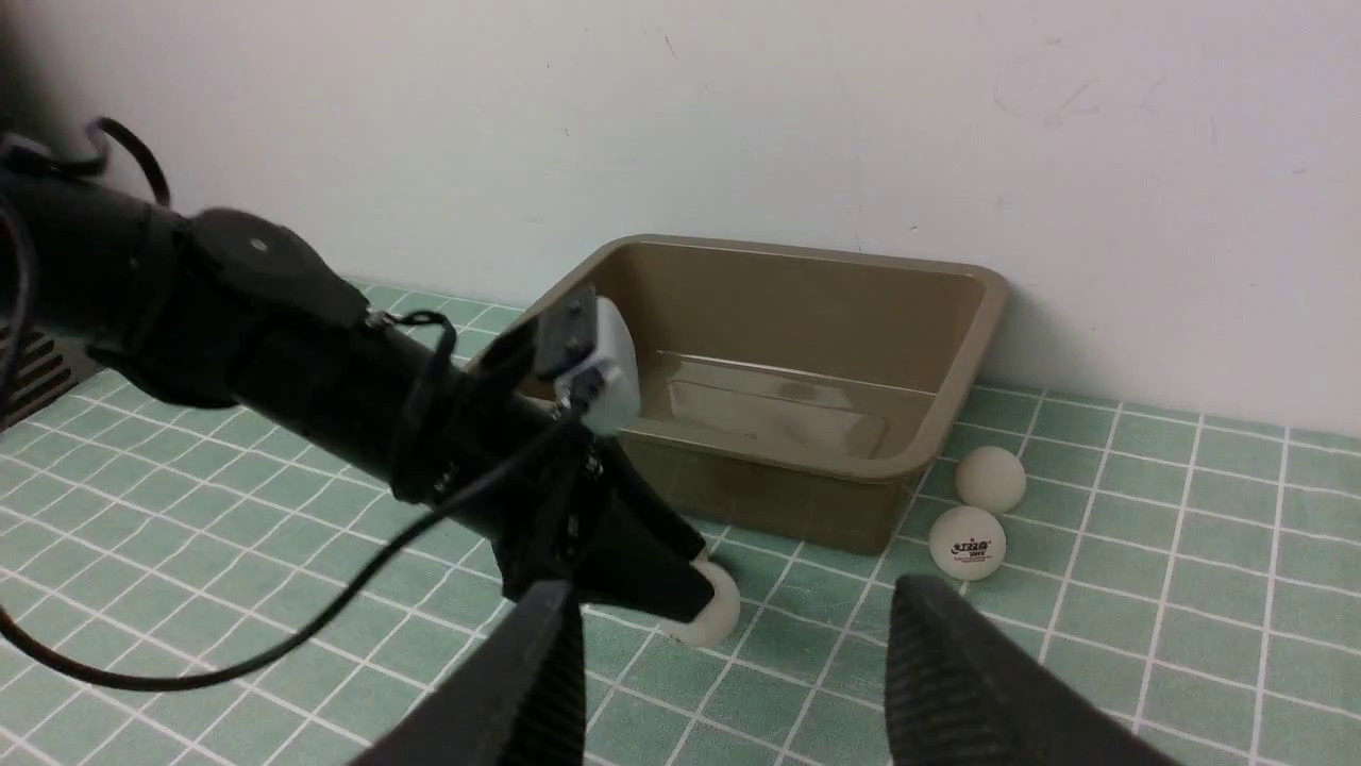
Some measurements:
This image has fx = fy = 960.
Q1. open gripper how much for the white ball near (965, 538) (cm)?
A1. 3.9

